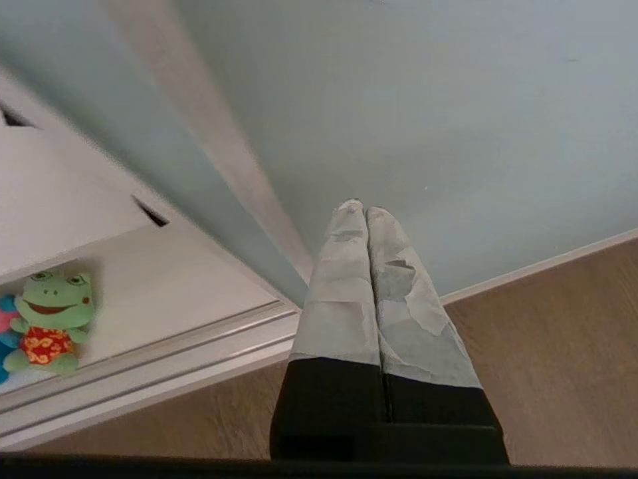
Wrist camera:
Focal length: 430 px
Identify whichever of point (121, 366) and point (13, 170) lies farther from the camera. -> Point (121, 366).
Can you measure point (630, 335) to point (13, 170)? No need to be exact. -> Around 1078 mm.
Quick one: depth of point (28, 368)? No need to be exact. -> Around 784 mm.
If you stretched a string from point (72, 374) straight to point (65, 299), how long would it be? No need to be exact. -> Around 164 mm.
How far does the camera sit from point (41, 396)? No need to be exact. -> Around 831 mm.
What depth would a depth sensor at the camera report for point (630, 335)? No need to be exact. -> Around 864 mm.
Give me the range from the camera to point (72, 374). No need to be exact. -> Around 843 mm.
